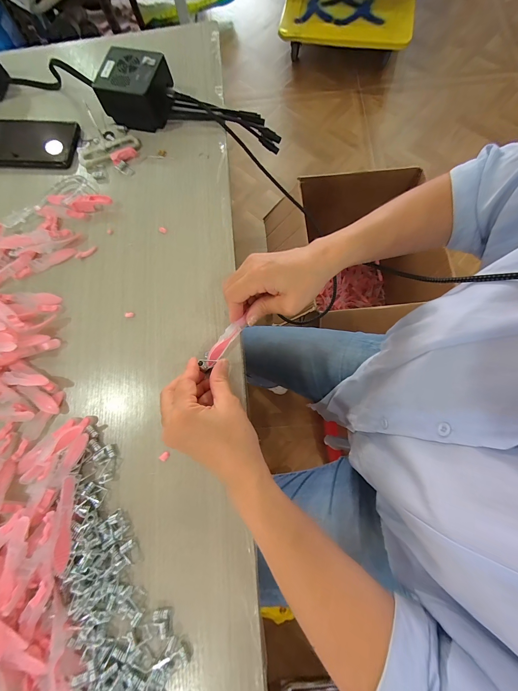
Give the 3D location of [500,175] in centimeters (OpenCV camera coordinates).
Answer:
(22.6, -15.9, 25.3)

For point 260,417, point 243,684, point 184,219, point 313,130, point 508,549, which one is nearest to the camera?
point 508,549

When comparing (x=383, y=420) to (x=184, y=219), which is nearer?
(x=383, y=420)

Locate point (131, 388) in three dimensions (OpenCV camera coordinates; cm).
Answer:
(-14.2, 4.7, 30.1)

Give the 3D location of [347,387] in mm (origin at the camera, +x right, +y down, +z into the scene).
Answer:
(138, 66, 425)

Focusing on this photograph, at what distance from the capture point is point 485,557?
0.159 metres

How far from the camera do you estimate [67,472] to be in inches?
10.50

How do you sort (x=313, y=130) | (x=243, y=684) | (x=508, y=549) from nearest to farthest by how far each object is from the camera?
(x=508, y=549), (x=243, y=684), (x=313, y=130)

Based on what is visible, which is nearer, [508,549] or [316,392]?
[508,549]

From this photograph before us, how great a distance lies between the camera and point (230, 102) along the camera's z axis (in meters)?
1.475

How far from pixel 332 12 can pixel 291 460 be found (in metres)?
1.992

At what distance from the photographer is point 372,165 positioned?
1.246 m

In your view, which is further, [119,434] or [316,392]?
[316,392]

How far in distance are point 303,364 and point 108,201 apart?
391mm

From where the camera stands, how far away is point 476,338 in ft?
0.647

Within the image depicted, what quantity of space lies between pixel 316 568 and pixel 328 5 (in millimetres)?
2079

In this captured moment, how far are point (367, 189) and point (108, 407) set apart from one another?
3.138 feet

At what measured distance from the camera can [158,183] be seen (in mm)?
362

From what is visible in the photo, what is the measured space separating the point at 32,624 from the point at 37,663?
0.029 meters

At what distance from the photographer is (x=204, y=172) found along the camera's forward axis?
0.359 metres

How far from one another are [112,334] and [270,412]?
0.763m

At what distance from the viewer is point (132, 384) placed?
0.302 meters

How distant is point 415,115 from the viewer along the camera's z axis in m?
1.282
